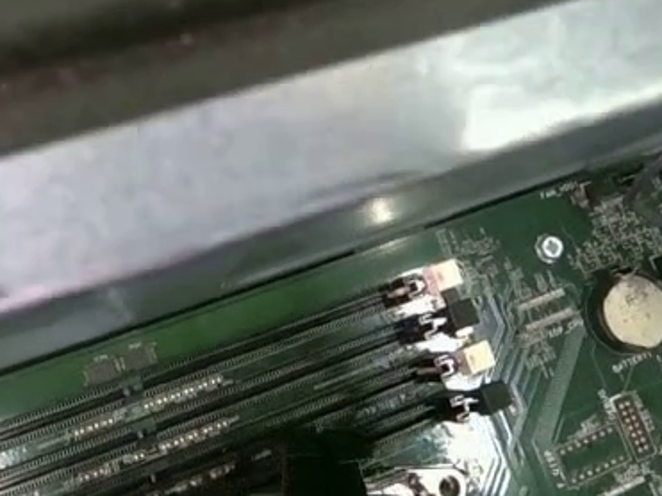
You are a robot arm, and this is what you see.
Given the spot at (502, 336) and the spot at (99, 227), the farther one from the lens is the spot at (502, 336).
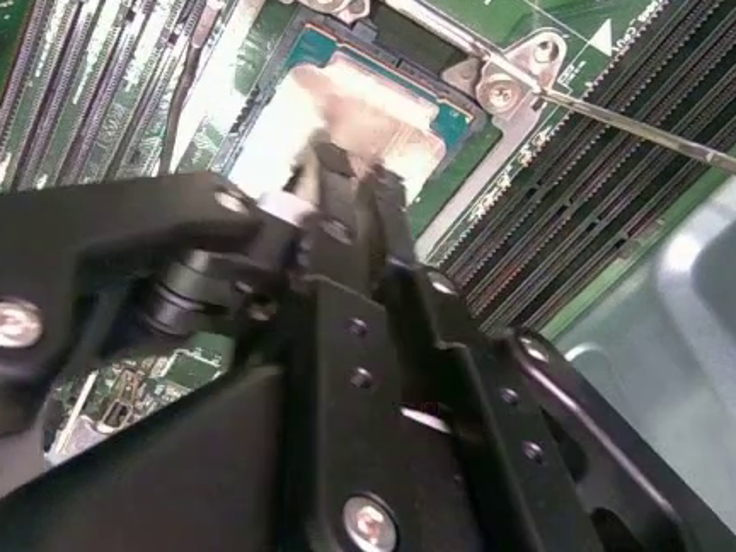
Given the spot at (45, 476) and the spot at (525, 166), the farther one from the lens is the spot at (525, 166).
